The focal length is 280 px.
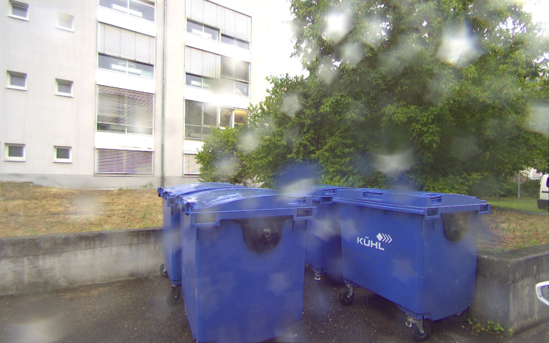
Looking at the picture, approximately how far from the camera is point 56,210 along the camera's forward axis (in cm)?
583

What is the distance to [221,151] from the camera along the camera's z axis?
12992mm

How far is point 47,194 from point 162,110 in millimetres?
7907

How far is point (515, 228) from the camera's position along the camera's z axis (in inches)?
161

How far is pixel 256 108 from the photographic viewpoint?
30.6 ft

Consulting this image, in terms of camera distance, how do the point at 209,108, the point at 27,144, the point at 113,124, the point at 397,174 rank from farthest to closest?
the point at 209,108
the point at 113,124
the point at 27,144
the point at 397,174

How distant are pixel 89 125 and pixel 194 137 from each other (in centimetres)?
528

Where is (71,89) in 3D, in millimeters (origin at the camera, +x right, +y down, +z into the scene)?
(-9938, -3897, 13656)

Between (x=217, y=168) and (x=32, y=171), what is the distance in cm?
839

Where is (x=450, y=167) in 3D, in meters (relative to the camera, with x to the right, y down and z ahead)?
(4.30, -0.14, 6.96)

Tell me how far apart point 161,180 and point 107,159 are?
283 centimetres

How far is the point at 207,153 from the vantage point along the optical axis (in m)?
13.0

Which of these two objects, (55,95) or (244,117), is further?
(55,95)

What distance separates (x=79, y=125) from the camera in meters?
13.8

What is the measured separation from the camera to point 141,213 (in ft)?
18.1

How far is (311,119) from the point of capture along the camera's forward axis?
7914 mm

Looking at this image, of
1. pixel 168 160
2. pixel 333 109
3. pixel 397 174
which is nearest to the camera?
pixel 333 109

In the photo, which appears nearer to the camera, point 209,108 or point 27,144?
point 27,144

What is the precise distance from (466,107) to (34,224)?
30.0 ft

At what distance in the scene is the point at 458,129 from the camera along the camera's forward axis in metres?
6.85

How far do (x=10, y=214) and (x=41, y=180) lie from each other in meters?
9.76

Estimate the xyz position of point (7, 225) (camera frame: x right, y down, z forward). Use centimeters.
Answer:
(-409, 76, 427)

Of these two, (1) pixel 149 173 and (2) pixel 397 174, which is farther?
(1) pixel 149 173
